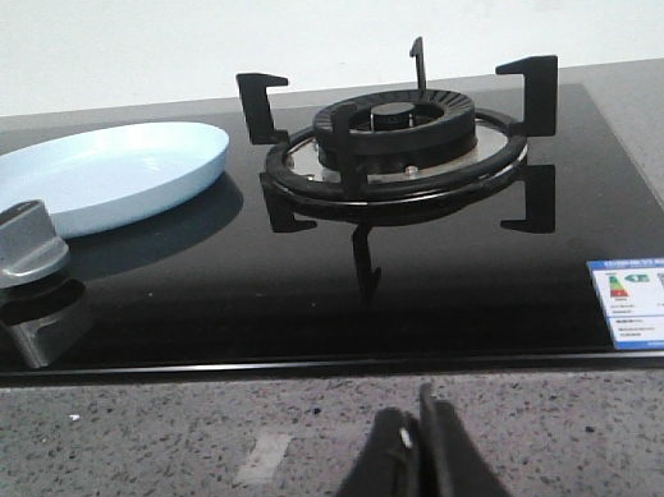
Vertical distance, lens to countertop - 14.5 centimetres
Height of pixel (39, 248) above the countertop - 2.7 centimetres
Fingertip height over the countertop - 6.0 centimetres
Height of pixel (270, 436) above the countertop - 0.0 centimetres
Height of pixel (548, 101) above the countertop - 3.9 centimetres
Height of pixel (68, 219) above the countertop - 2.9 centimetres
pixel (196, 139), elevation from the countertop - 2.6 centimetres
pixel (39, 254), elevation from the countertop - 2.5 centimetres
